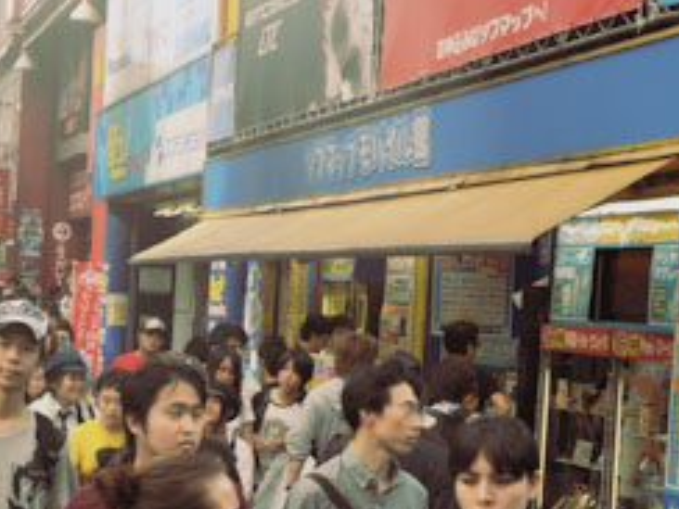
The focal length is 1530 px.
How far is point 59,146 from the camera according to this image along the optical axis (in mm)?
36800

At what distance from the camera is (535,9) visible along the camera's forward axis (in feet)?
33.9

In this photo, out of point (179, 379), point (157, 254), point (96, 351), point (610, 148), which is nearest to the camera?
point (179, 379)

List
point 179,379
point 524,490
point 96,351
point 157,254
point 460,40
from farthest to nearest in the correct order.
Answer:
point 96,351, point 157,254, point 460,40, point 179,379, point 524,490

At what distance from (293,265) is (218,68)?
3.33 meters

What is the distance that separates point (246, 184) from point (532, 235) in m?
9.46

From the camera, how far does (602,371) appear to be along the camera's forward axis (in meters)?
10.4

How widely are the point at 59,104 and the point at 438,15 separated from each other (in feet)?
86.5

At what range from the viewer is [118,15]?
83.3 ft

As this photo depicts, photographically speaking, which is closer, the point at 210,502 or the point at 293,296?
the point at 210,502

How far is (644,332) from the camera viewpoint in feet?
32.0

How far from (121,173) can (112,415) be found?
1804 centimetres

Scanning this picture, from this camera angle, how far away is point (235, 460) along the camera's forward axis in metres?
7.37

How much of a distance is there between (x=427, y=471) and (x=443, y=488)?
12cm

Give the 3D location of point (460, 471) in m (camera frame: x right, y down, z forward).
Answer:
(0.32, 0.57, 4.05)

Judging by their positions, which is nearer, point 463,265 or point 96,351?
point 463,265

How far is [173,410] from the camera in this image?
16.3ft

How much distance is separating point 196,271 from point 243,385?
10.8 metres

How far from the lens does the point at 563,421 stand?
36.0 ft

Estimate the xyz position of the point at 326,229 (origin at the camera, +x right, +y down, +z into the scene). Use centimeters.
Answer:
(-11, -21, 1270)

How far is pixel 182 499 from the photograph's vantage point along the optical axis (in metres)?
3.31

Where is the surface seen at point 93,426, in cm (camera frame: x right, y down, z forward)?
(-113, 79, 691)

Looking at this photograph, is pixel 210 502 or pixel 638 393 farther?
pixel 638 393
